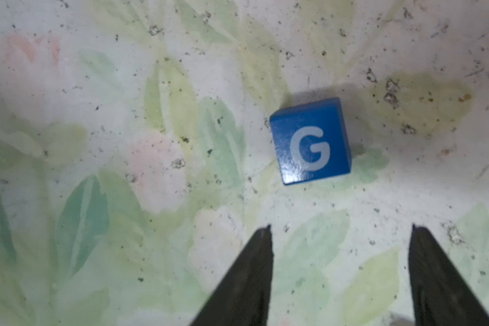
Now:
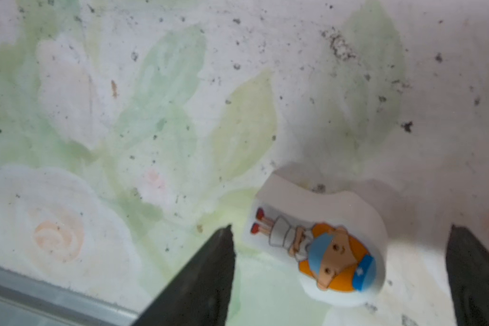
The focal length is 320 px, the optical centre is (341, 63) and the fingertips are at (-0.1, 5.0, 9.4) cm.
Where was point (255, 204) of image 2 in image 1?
out of view
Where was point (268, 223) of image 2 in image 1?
out of view
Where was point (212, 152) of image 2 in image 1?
[342, 306]
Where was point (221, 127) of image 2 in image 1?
[352, 287]
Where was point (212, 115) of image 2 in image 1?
[346, 277]
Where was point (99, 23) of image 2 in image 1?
[259, 201]
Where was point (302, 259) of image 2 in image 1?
out of view
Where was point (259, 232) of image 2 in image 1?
out of view
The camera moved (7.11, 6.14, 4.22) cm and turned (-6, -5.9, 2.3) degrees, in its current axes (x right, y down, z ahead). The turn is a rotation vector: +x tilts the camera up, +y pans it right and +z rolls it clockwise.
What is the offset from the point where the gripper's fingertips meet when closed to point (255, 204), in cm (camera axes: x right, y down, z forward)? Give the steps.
In image 1: out of view, so can't triangulate
Depth ≈ 10.8 cm
Right of the camera ≈ -2.9 cm
Down from the camera ≈ 4.4 cm
From the fingertips = (right, down, depth) - fingertips = (-2.9, 4.4, 10.8) - (-0.1, 5.0, 9.4) = (-2.8, -0.6, 1.4) cm
Between the fingers? no
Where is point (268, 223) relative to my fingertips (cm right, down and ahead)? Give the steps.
In image 1: out of view, so can't triangulate
Depth ≈ 10.7 cm
Right of the camera ≈ -2.4 cm
Down from the camera ≈ 5.0 cm
From the fingertips = (right, down, depth) - fingertips = (-2.4, 5.0, 10.7) - (-0.1, 5.0, 9.4) = (-2.3, 0.0, 1.3) cm
Between the fingers? maybe
